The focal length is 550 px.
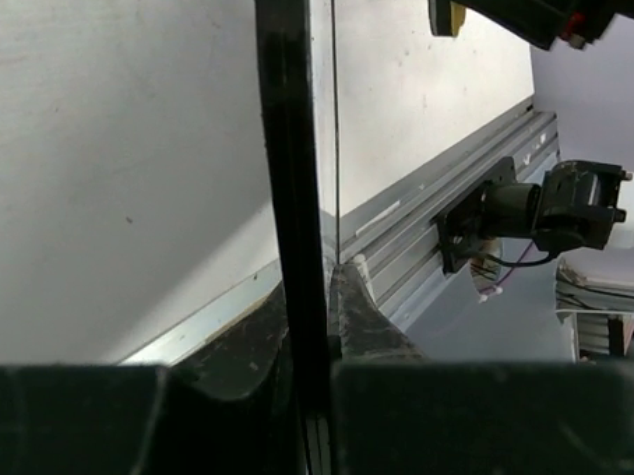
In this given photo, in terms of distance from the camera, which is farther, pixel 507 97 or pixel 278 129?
pixel 507 97

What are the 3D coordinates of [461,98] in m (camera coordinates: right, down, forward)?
(0.159, -0.152, 0.588)

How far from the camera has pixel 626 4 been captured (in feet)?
0.964

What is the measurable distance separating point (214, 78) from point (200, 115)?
25mm

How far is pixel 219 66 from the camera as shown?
33.3cm

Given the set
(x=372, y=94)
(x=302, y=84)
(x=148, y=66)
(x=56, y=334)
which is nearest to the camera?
(x=302, y=84)

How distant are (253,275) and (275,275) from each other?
2.0cm

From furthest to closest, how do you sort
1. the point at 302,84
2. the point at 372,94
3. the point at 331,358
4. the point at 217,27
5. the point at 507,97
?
the point at 507,97 > the point at 372,94 > the point at 217,27 > the point at 331,358 > the point at 302,84

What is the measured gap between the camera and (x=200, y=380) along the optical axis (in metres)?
0.073

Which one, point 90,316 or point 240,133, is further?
point 240,133

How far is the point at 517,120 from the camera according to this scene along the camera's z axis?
0.745 meters

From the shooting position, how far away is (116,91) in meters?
0.284

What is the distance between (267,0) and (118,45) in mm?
256

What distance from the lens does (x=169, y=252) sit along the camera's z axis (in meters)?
0.316

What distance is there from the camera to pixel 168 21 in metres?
0.304

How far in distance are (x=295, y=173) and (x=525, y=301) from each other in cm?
78.3

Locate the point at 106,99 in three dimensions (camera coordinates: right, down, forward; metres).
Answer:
(-0.107, -0.070, 0.280)

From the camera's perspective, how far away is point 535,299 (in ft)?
2.676

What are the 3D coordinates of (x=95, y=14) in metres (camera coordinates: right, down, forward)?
(-0.110, -0.111, 0.272)

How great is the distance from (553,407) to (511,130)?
747 millimetres

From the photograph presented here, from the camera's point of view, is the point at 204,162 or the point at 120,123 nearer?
the point at 120,123

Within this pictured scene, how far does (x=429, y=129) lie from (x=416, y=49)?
7.8cm

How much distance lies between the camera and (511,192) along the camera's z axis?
0.590m
